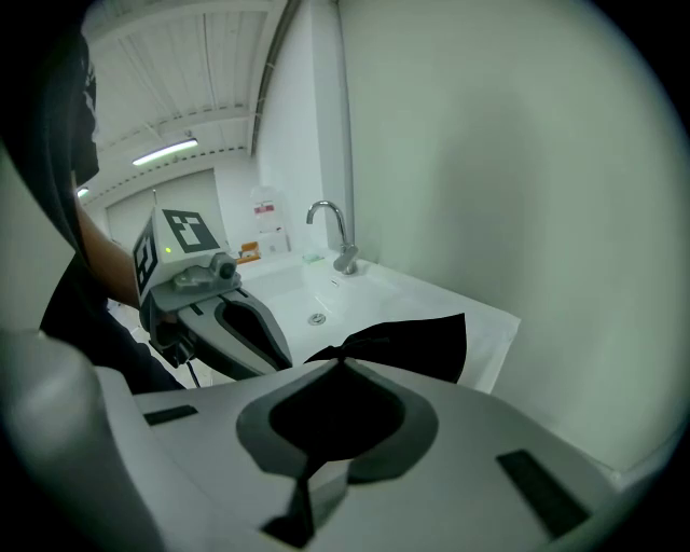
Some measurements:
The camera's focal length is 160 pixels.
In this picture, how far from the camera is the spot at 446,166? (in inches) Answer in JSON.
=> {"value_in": 13.8}
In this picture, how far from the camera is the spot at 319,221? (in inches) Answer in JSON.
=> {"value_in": 30.4}
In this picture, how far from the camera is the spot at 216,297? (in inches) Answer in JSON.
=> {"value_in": 5.2}
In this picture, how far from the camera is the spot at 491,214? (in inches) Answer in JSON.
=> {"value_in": 11.8}
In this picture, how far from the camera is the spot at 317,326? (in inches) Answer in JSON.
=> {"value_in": 21.1}
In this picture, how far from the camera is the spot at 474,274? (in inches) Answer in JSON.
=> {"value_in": 14.8}
